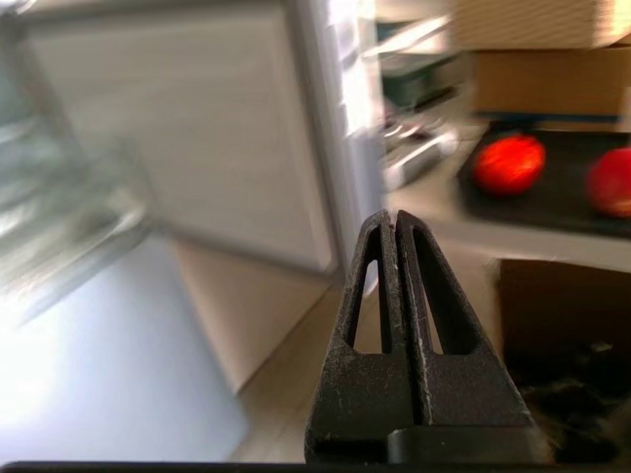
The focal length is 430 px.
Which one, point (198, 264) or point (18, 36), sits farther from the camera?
point (198, 264)

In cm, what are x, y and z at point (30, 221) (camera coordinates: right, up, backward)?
(-52.3, 2.7, -83.7)

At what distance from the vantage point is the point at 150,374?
97.7 centimetres

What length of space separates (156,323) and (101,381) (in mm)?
152

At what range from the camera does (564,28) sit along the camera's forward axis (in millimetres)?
609

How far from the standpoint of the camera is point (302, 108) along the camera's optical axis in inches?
17.32

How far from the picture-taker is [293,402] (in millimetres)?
1381

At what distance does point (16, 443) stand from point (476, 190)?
0.867m

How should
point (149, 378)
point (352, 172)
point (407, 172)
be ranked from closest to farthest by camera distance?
point (352, 172)
point (407, 172)
point (149, 378)

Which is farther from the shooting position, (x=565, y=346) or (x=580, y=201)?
(x=565, y=346)

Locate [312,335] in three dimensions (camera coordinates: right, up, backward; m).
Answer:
(-0.009, -0.372, -1.614)

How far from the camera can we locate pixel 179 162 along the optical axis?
59.6cm

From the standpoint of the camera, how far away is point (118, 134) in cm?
63.6

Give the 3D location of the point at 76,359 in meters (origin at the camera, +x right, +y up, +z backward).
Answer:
(-0.442, -0.229, -0.836)

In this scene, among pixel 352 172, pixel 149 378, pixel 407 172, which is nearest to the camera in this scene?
pixel 352 172

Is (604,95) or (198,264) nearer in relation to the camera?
(604,95)

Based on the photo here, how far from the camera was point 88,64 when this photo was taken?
0.574 meters

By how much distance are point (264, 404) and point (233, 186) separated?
3.415ft

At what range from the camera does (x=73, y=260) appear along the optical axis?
830mm

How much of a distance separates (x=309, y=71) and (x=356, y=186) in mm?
140

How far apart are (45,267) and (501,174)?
0.803 m

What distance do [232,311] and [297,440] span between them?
42.6 centimetres

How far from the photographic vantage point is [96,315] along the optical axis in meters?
0.857
